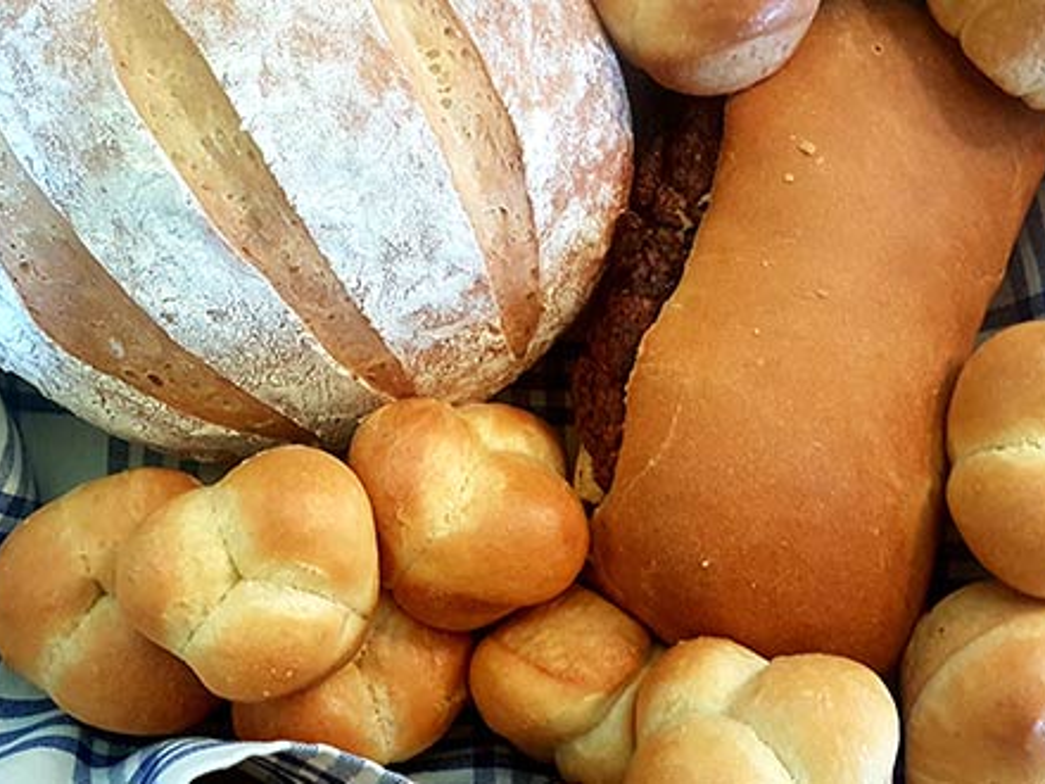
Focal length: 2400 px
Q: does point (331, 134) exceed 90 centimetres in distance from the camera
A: nope
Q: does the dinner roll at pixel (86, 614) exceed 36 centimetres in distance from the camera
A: yep
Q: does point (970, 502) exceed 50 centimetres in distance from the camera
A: yep
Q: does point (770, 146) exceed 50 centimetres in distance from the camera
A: yep
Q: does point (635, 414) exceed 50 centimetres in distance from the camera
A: yep
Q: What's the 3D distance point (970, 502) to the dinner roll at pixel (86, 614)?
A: Roughly 25.7 centimetres.
